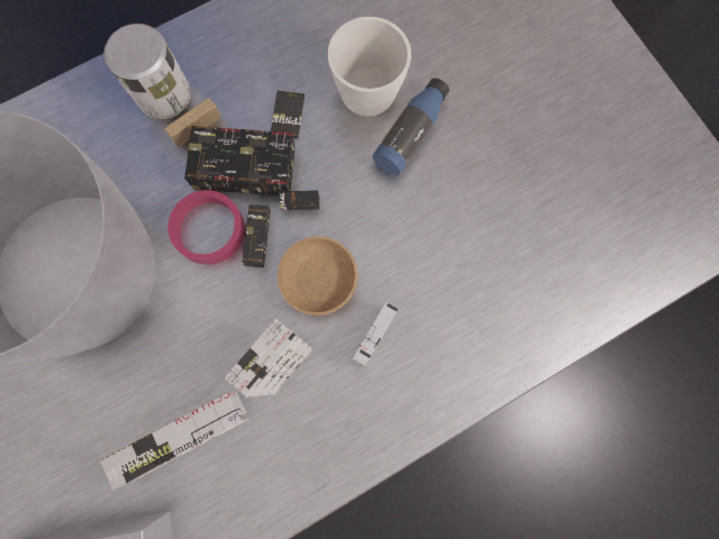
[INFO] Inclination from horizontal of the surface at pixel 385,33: 83°
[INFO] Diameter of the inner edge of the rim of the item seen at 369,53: 94 millimeters
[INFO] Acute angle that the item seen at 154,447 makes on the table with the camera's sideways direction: 28°
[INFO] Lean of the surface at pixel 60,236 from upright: 90°
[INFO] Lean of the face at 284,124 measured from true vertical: 90°
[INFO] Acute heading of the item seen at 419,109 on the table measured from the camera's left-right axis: 57°
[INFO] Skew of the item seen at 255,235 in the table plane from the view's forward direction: 3°
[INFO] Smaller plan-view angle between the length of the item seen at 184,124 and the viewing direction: 50°
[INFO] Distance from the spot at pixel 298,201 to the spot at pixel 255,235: 69 millimeters
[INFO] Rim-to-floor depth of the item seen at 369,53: 84 millimeters
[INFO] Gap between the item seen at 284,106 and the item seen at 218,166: 11 millimeters
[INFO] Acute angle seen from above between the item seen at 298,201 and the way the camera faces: 88°
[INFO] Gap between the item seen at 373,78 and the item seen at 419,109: 19 millimeters
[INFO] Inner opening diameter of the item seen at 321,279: 93 millimeters
